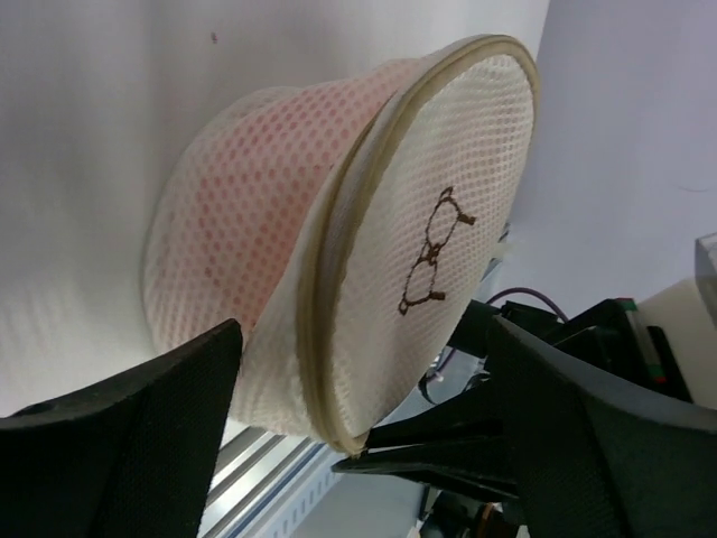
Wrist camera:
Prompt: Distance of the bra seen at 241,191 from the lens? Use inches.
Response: approximately 6 inches

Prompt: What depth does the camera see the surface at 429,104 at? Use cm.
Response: approximately 13 centimetres

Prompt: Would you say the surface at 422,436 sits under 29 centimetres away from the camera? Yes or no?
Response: yes

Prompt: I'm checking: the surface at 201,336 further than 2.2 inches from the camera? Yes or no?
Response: yes

